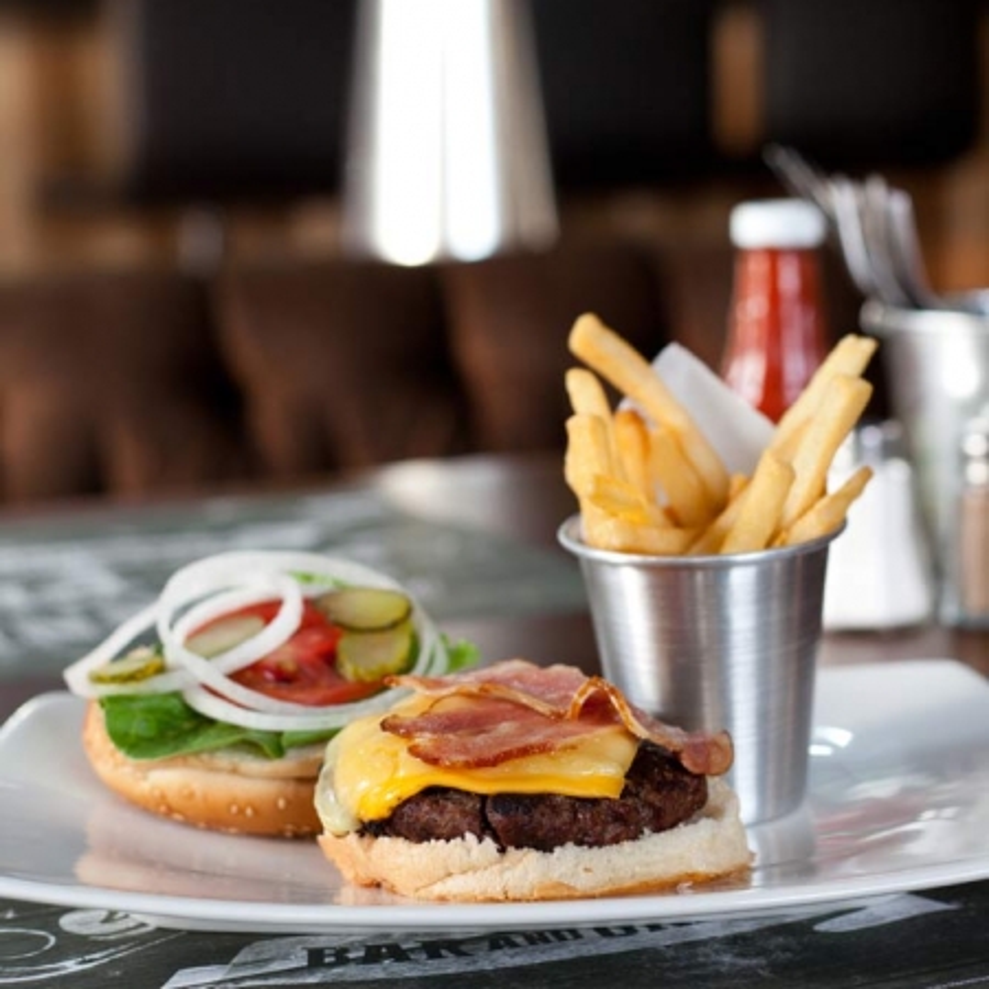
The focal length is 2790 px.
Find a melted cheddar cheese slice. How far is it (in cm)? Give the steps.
Pixel: (403, 774)
Endpoints: (319, 781), (634, 757)
Apparent size = sqrt((634 - 319)^2 + (781 - 757)^2) = 316 px
True size: about 8.2 cm
Distance = focal length * true size / apparent size = 2790 * 8.2 / 316 = 72.4 cm
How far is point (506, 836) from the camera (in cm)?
71.4
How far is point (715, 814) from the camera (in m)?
0.745
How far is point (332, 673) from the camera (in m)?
0.856
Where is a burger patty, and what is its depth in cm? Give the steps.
Pixel: (557, 814)
Endpoints: (363, 831), (706, 796)
Apparent size = sqrt((706 - 363)^2 + (831 - 796)^2) = 345 px
True size: about 8.9 cm
Distance = focal length * true size / apparent size = 2790 * 8.9 / 345 = 72.0 cm
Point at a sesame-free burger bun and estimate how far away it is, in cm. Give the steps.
Pixel: (557, 867)
Endpoints: (341, 871), (746, 849)
Apparent size = sqrt((746 - 341)^2 + (871 - 849)^2) = 406 px
True size: about 10.4 cm
Distance = focal length * true size / apparent size = 2790 * 10.4 / 406 = 71.5 cm
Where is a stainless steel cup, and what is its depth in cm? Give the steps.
Pixel: (717, 651)
Endpoints: (579, 517), (807, 759)
Apparent size = sqrt((807 - 579)^2 + (759 - 517)^2) = 332 px
True size: about 9.6 cm
Distance = focal length * true size / apparent size = 2790 * 9.6 / 332 = 80.7 cm
